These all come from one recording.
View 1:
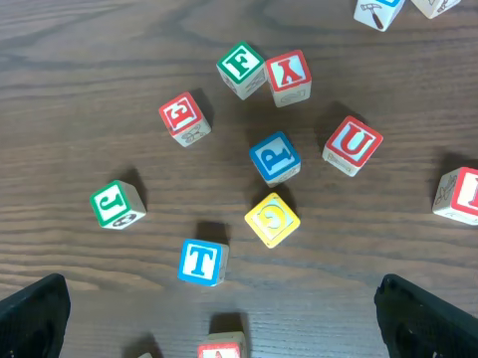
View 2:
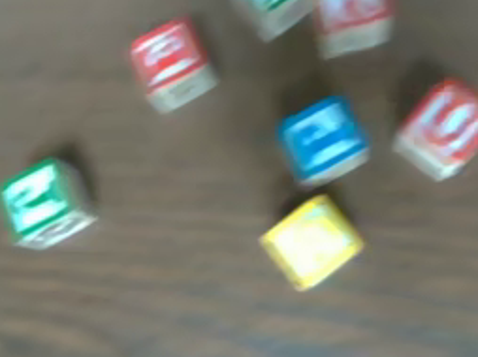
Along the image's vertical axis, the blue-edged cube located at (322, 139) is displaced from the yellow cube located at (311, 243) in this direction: up.
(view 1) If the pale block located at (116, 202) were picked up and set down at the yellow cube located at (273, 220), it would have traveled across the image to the right.
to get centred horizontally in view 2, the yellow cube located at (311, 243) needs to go left.
